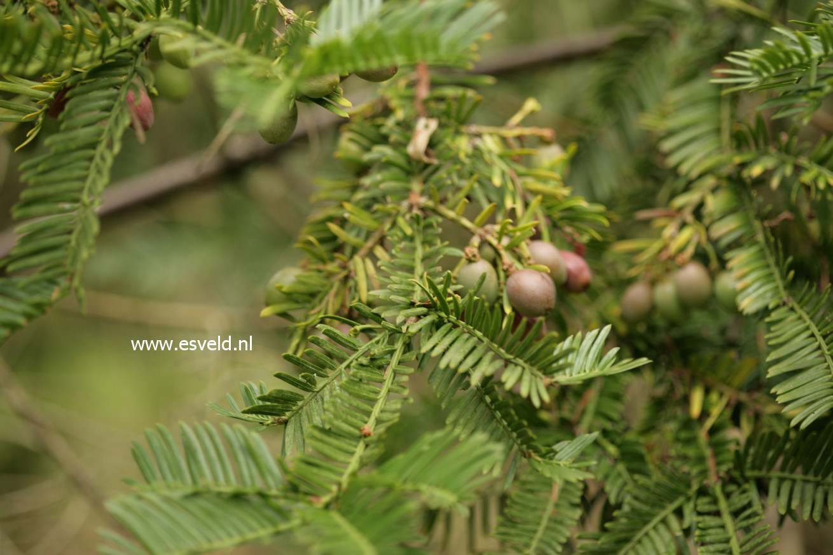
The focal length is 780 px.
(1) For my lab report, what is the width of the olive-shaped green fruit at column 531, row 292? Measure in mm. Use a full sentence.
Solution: The olive-shaped green fruit at column 531, row 292 measures 16 millimeters across.
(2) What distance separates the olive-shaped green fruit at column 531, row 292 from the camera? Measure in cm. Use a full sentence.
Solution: The olive-shaped green fruit at column 531, row 292 appears at a camera distance of 27.0 centimeters.
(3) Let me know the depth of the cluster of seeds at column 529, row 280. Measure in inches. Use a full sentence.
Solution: The cluster of seeds at column 529, row 280 lies at roughly 10.7 inches from the camera.
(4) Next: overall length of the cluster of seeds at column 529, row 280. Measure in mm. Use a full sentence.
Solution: The physical length of the cluster of seeds at column 529, row 280 comes to roughly 49 millimeters.
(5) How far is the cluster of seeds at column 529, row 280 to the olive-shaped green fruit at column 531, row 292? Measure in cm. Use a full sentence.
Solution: Measured in 3D, the distance from the cluster of seeds at column 529, row 280 to the olive-shaped green fruit at column 531, row 292 is 0.4 centimeters.
